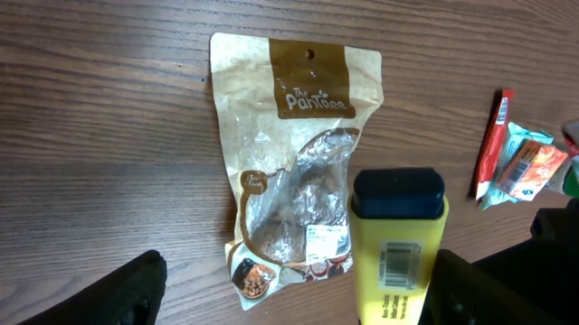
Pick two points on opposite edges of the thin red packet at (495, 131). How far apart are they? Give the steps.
Real span ≈ 14.9 cm
Edges: (476, 199), (508, 89)
Span in pixels = sqrt((508 - 476)^2 + (199 - 89)^2) = 115 px
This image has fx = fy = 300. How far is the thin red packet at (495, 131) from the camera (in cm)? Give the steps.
Distance from the camera = focal length * real span / span in pixels = 300 * 14.9 / 115 = 38.9 cm
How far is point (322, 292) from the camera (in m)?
0.35
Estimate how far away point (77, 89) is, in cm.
18.0
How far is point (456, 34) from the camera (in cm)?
30.3
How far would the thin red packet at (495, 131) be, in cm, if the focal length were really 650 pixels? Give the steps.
Distance from the camera = focal length * real span / span in pixels = 650 * 14.9 / 115 = 84.2 cm
